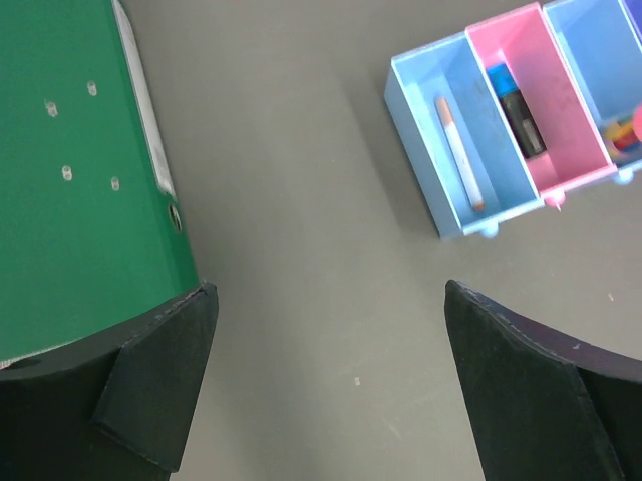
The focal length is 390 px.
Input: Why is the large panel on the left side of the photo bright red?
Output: The large panel on the left is green, not red.
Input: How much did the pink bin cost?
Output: Can't tell from the photo.
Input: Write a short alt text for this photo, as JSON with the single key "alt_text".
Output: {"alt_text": "Two dark gripper fingers above a grey surface, with a row of small pastel bins holding stationery nearby"}
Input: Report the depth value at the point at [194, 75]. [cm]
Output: 41.2 centimetres
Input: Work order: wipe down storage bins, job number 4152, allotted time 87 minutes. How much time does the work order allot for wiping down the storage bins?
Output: The work order allots 87 minutes.
